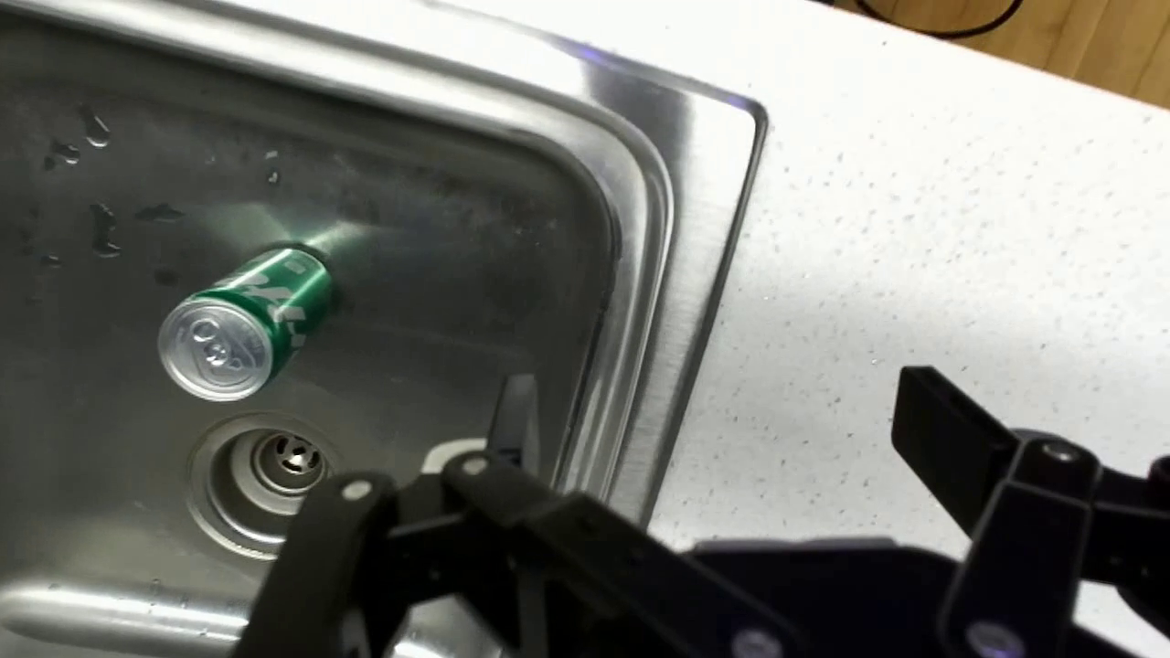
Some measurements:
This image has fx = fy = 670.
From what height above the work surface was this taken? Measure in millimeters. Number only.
298
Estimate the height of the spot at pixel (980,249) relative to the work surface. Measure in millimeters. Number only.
0
